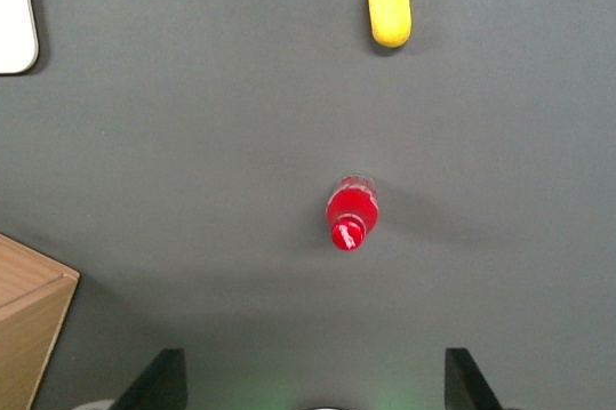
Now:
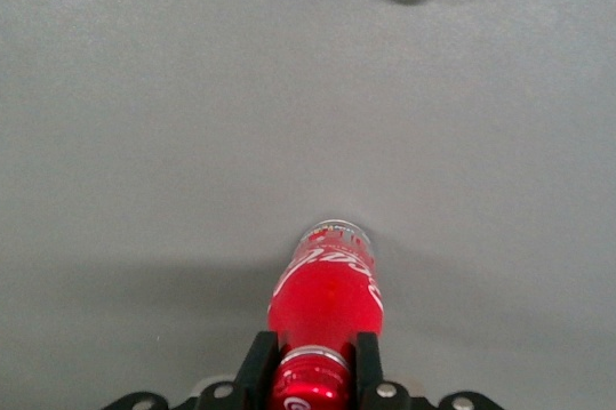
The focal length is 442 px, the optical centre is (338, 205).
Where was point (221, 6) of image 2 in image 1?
[283, 65]
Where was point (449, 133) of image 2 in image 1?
[414, 126]
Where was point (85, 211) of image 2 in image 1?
[212, 184]
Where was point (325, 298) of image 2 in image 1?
[350, 206]
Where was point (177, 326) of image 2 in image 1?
[267, 246]
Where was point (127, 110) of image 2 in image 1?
[234, 125]
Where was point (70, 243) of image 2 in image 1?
[205, 202]
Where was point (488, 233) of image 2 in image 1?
[440, 181]
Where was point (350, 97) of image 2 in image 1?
[357, 110]
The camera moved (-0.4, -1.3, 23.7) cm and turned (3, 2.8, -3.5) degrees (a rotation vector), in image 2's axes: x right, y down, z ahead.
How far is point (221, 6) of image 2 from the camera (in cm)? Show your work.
Match in image 1: (283, 65)
Lens distortion: small
Corrected for the turn = (283, 65) rotated by (-3, -2.8, 3.5) degrees = (270, 86)
Parallax in y = 86 - 6 = 80 px
Pixels from centre = 86 - 205 = -119 px
Depth = (focal length × move down - pixels from centre × move ahead) / parallax = (442 × (-1.3) - (-119) × 23.7) / 80 = (-574.6 - (-2820.3)) / 80 = 2245.7 / 80 = 28.1 cm
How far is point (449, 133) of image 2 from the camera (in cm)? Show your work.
Match in image 1: (414, 126)
Lens distortion: small
Corrected for the turn = (414, 126) rotated by (-3, -2.8, 3.5) degrees = (395, 154)
Parallax in x = 395 - 449 = -54 px
Pixels from centre = 395 - 338 = 57 px
Depth = (focal length × move right - pixels from centre × move ahead) / parallax = (442 × (-0.4) - 57 × 23.7) / (-54) = (-176.8 - 1350.9) / (-54) = -1527.7 / (-54) = 28.3 cm
